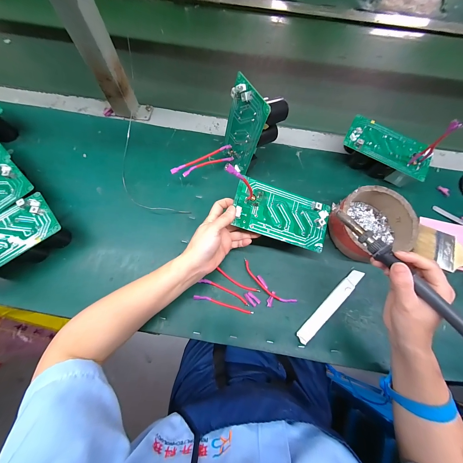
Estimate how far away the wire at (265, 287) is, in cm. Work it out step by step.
Endpoints: (244, 261), (295, 302)
Actual size ≈ 10.9 cm
Apparent size = √((295 − 244)² + (302 − 261)²) = 65 px
Focal length ≈ 210 px
Distance = focal length × actual size ÷ apparent size = 210 × 10.9 ÷ 65 = 35.2 cm
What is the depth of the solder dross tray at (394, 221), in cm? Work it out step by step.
Endpoints: (327, 224), (418, 224)
Actual size ≈ 15.9 cm
Apparent size = 418 − 327 = 91 px
Distance = focal length × actual size ÷ apparent size = 210 × 15.9 ÷ 91 = 36.7 cm
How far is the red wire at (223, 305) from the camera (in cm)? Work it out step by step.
Endpoints: (193, 296), (253, 312)
Actual size ≈ 9.9 cm
Apparent size = √((253 − 193)² + (312 − 296)²) = 62 px
Distance = focal length × actual size ÷ apparent size = 210 × 9.9 ÷ 62 = 33.5 cm
